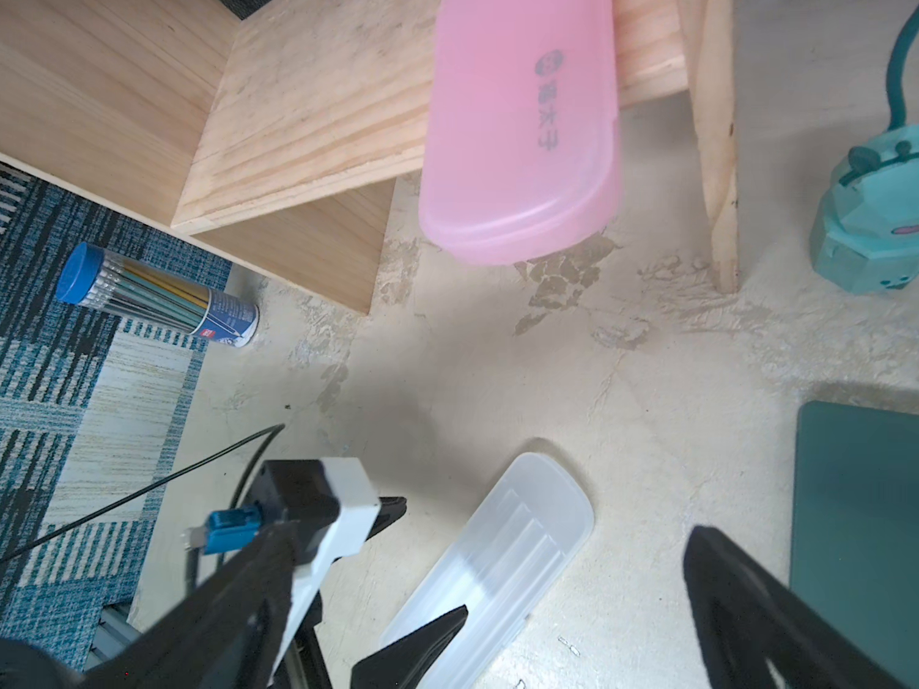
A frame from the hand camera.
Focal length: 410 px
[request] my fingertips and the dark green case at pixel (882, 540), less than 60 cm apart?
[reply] yes
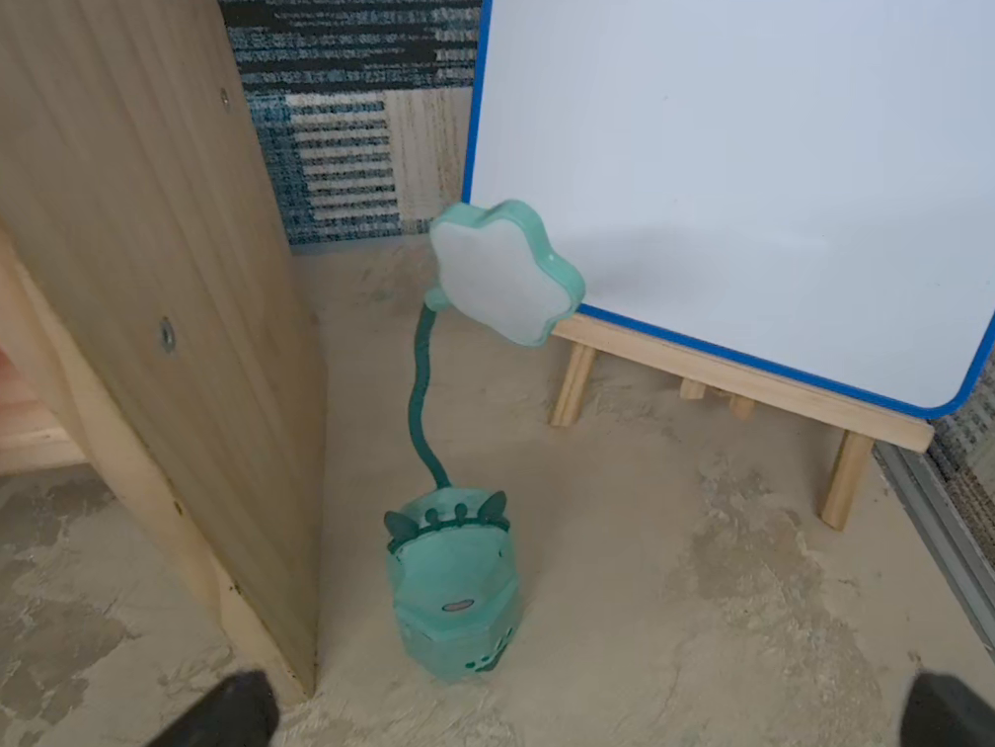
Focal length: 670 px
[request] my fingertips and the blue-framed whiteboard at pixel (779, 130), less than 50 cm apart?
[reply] yes
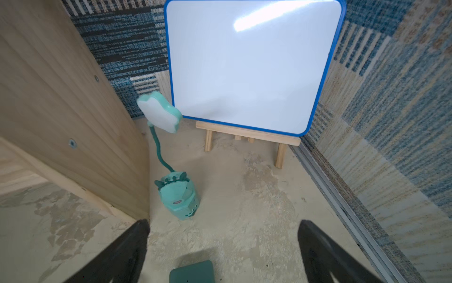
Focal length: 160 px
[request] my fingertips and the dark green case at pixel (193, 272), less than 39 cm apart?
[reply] yes
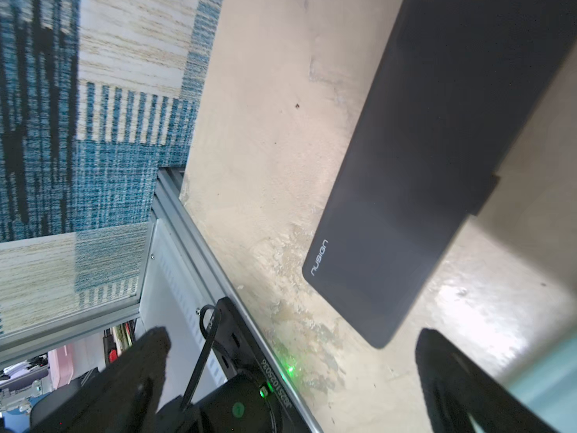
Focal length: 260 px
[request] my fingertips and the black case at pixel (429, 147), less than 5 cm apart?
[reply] no
